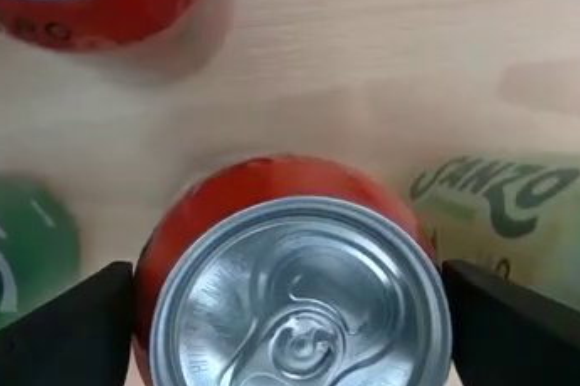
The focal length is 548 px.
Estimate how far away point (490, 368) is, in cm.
8.8
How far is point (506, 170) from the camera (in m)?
0.150
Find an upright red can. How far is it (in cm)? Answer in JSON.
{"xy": [288, 328], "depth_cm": 9.2}
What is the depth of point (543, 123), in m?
0.214
